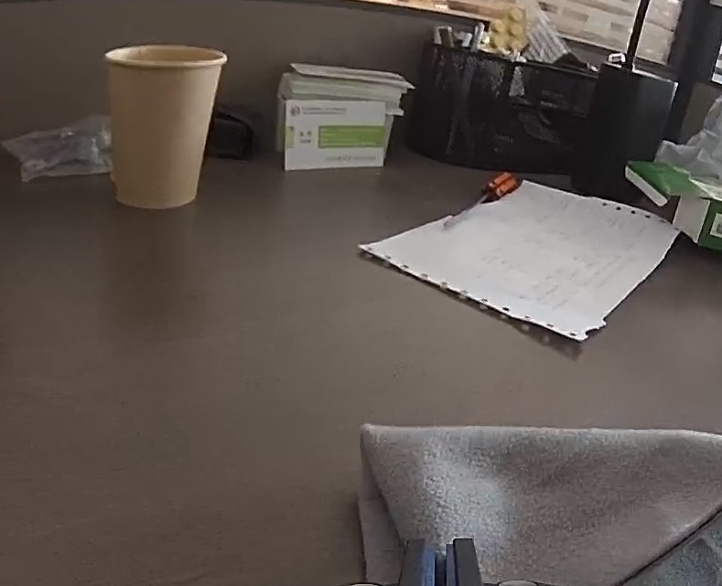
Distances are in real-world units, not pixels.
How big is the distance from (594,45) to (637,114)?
228 mm

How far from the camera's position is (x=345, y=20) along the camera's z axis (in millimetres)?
598

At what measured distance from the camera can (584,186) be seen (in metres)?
0.606

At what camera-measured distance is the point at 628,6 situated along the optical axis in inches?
29.25

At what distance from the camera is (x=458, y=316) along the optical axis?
1.131 ft

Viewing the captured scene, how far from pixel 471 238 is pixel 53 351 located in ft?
0.887

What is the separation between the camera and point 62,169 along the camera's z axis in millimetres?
465

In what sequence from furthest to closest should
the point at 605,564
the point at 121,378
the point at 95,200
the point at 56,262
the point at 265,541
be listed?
the point at 95,200 > the point at 56,262 > the point at 121,378 > the point at 265,541 > the point at 605,564

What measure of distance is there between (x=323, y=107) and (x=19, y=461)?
389 mm

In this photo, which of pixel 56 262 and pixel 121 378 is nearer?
pixel 121 378

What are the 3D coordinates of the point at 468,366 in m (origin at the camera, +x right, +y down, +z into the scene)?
(0.048, 0.032, 0.302)

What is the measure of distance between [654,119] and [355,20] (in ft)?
0.942

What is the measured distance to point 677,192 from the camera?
491 millimetres

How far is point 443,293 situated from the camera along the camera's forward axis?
14.41 inches

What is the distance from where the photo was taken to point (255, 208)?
17.42 inches

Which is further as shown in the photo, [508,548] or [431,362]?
[431,362]

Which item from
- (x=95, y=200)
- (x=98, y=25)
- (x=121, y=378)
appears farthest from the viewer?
(x=98, y=25)

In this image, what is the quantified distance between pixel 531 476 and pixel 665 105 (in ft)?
1.624

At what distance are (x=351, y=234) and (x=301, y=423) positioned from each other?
19.3cm

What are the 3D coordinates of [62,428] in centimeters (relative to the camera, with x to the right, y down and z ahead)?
(-10.8, 4.5, 22.7)

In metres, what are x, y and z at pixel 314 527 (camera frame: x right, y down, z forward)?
(-0.015, 0.071, 0.202)

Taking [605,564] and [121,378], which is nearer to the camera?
[605,564]

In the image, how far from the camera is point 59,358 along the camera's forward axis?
10.46 inches
